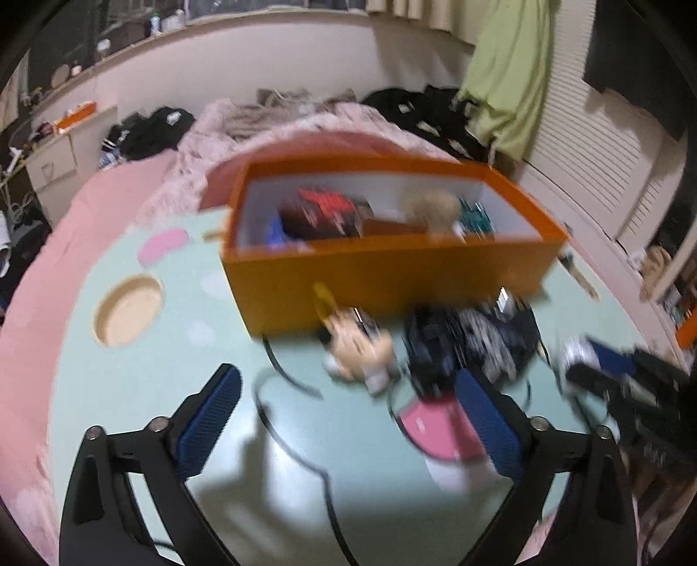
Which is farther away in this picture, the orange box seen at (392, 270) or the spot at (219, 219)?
It's the spot at (219, 219).
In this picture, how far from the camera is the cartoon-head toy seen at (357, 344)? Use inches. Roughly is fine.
The cartoon-head toy seen at (357, 344) sits about 5 in away.
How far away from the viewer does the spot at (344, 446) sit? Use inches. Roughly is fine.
The spot at (344, 446) sits about 5 in away.
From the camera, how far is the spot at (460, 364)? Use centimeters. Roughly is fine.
Around 12 cm.
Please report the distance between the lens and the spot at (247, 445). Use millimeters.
Its depth is about 113 mm.
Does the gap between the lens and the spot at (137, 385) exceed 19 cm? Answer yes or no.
no
